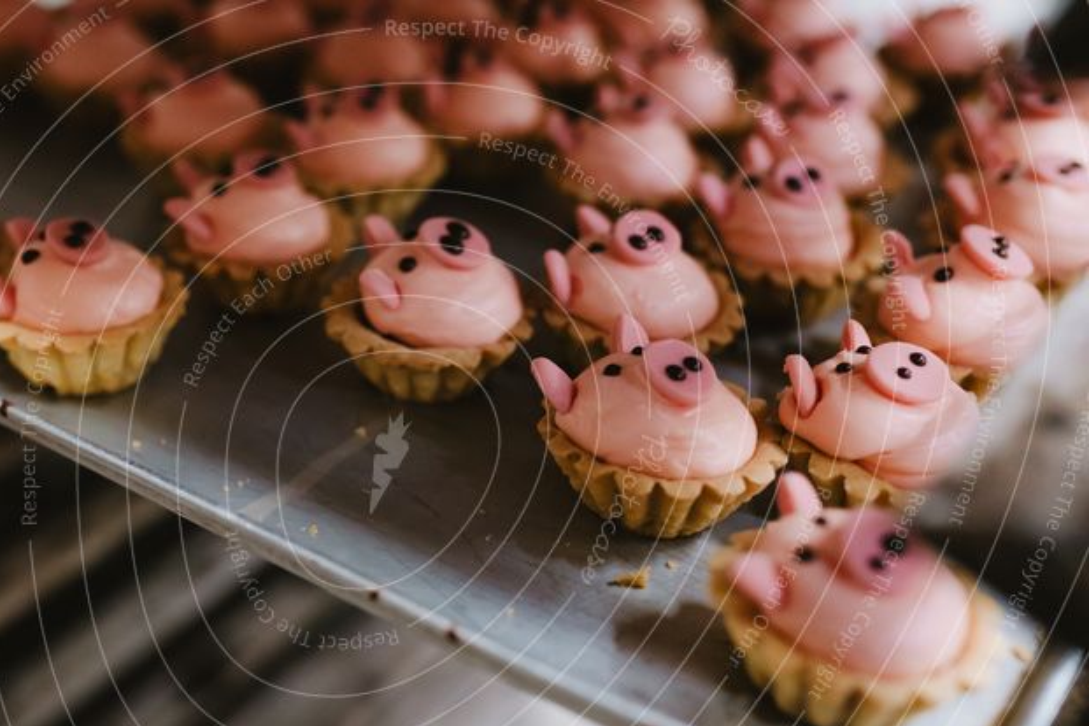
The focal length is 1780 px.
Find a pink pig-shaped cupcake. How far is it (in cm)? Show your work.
Location: (851, 616)
Edges: (718, 553), (984, 676)
Apparent span = √((984 − 718)² + (676 − 553)²) = 293 px
Actual span ≈ 6.6 cm
Distance from the camera = focal length × actual span ÷ apparent span = 1780 × 6.6 ÷ 293 = 40.1 cm
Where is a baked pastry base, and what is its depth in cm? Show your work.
Location: (842, 684)
Edges: (730, 639), (975, 684)
Apparent span = √((975 − 730)² + (684 − 639)²) = 249 px
Actual span ≈ 5.7 cm
Distance from the camera = focal length × actual span ÷ apparent span = 1780 × 5.7 ÷ 249 = 40.7 cm
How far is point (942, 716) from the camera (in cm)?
41.5
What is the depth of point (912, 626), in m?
0.40
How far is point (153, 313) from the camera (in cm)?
48.6
